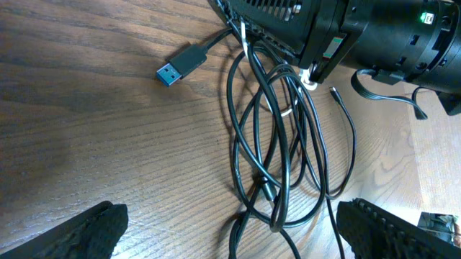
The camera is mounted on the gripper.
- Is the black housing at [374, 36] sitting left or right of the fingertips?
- I'm going with right.
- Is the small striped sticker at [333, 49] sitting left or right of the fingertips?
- I'm going with right.
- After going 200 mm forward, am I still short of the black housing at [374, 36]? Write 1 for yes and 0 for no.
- 0
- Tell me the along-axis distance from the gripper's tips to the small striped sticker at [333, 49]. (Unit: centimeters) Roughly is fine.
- About 9 cm along the axis.
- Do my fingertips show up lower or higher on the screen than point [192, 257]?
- The fingertips are higher in the picture.
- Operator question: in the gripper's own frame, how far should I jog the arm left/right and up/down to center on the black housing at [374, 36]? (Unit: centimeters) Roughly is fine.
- Go 9 cm to the right and 6 cm up.
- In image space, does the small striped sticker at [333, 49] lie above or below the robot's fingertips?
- In the photo, the small striped sticker at [333, 49] is above the robot's fingertips.
